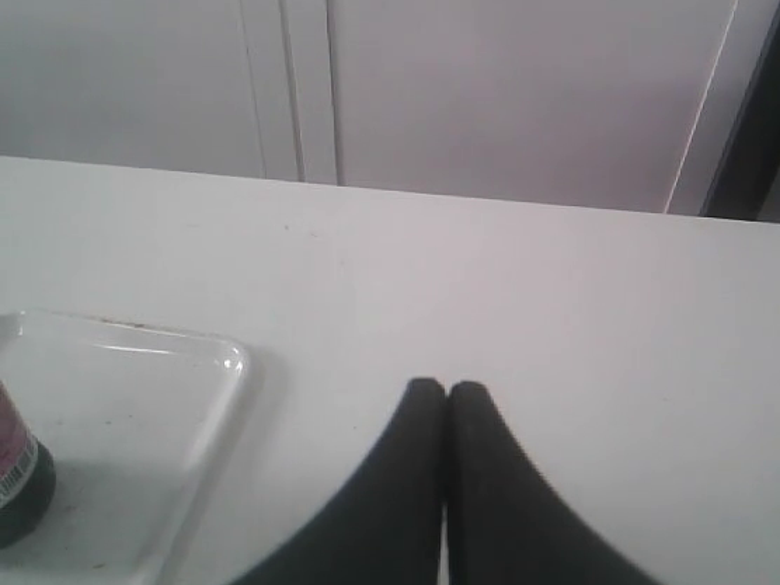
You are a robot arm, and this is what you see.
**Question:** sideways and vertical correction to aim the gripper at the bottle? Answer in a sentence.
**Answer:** Adjust 21.5 cm to the left and 15.5 cm down.

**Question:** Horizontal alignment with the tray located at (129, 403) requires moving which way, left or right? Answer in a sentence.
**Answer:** Pretty sure it's left.

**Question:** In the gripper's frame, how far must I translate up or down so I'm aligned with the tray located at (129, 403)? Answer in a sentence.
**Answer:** For the arm to point straight at the tray located at (129, 403), its up/down shift in gripper coordinates is 17.5 cm down.

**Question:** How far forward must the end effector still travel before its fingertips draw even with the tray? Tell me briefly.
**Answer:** 28.6 cm.

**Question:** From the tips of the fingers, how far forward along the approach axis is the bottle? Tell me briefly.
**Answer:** Looks like 20.1 cm.

